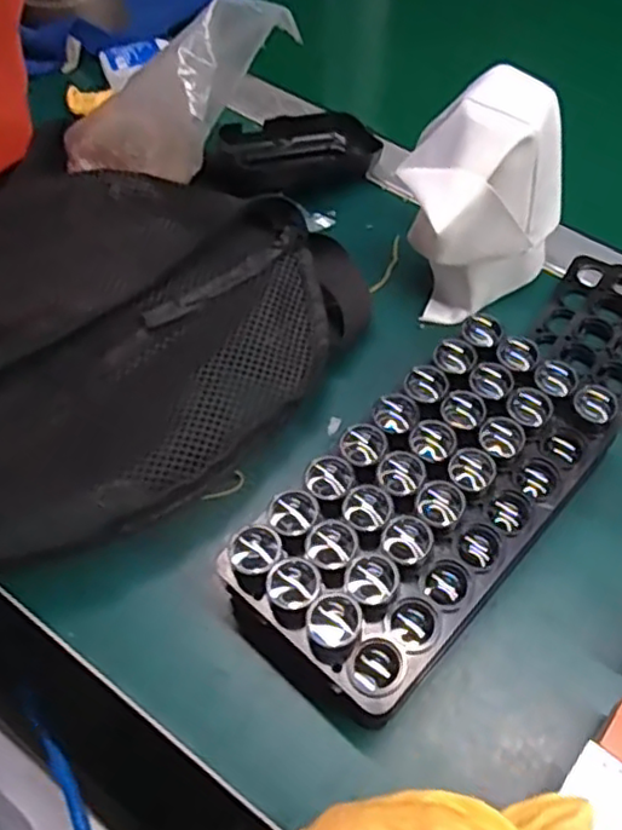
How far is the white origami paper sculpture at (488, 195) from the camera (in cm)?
42.2
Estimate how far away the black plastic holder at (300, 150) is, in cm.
50.8
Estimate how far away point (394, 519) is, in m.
0.337
